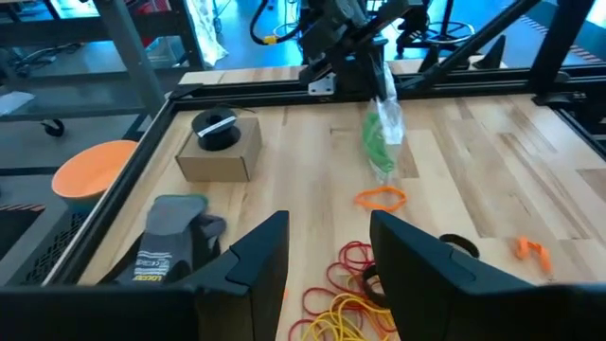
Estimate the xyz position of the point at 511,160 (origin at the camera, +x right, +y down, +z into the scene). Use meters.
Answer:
(0.316, -0.019, 0.464)

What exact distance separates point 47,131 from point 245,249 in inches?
107.06

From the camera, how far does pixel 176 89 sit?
2.208 feet

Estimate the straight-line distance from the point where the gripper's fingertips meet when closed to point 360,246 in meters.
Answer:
0.28

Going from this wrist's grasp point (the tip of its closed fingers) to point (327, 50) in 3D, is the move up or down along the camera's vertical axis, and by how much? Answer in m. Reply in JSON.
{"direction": "up", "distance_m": 0.179}

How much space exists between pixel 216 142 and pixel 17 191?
77.37 inches

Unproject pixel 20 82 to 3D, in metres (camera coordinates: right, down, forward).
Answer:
(-1.683, -0.534, 1.797)

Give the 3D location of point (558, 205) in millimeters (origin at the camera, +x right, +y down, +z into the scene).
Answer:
(332, 42, 398)

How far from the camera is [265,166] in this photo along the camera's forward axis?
501 millimetres

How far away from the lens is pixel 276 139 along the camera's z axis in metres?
0.55

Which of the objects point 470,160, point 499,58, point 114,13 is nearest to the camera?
point 470,160

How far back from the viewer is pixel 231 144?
1.522 feet

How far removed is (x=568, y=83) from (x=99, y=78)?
214.9 cm

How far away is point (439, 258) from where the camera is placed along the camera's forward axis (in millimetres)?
69

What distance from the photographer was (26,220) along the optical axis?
1553mm

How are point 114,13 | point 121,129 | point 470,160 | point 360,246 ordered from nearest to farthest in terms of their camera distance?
1. point 360,246
2. point 470,160
3. point 114,13
4. point 121,129

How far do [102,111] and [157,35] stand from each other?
0.49 meters

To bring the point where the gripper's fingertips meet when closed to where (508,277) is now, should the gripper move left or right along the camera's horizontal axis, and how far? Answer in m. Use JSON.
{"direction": "right", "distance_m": 0.031}

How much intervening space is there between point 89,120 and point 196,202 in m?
2.34

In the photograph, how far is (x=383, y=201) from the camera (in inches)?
16.84

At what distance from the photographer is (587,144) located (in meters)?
0.48

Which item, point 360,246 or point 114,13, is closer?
point 360,246

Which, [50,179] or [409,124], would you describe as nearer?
[409,124]

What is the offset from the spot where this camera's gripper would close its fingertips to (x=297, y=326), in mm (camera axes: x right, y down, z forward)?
(-18, 139, 207)

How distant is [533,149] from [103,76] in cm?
212.0

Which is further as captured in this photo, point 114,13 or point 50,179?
point 50,179

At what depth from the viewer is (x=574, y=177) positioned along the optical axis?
0.43m
